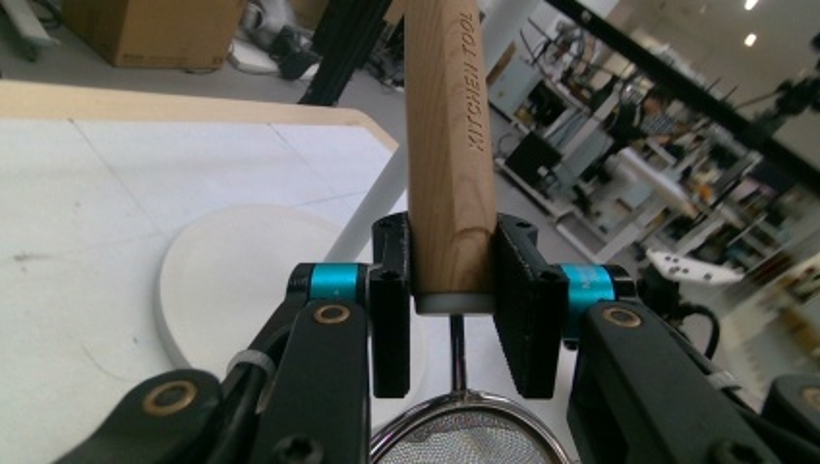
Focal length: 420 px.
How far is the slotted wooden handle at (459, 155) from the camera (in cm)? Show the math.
Physical size: about 2.1 cm
Edge pixels: (411, 157), (491, 155)
Apparent size = sqrt((491 - 411)^2 + (157 - 155)^2) = 80 px
Depth = focal length * physical size / apparent size = 420 * 2.1 / 80 = 11.0 cm
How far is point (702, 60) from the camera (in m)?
4.554
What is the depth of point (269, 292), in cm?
30.1
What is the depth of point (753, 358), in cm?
363.8
